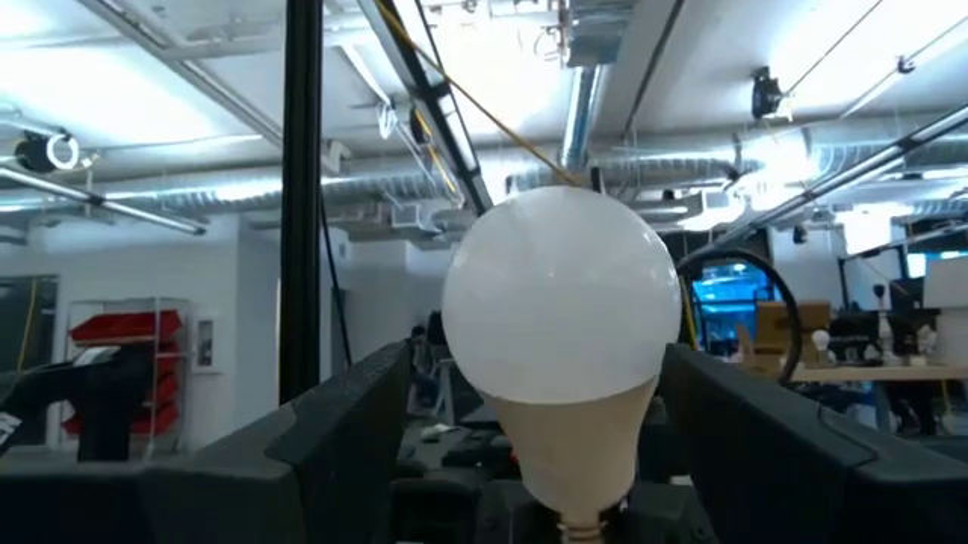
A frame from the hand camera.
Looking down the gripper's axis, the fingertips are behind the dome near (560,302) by 0.014m.
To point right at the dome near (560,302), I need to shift 0.007m to the right and 0.007m up.
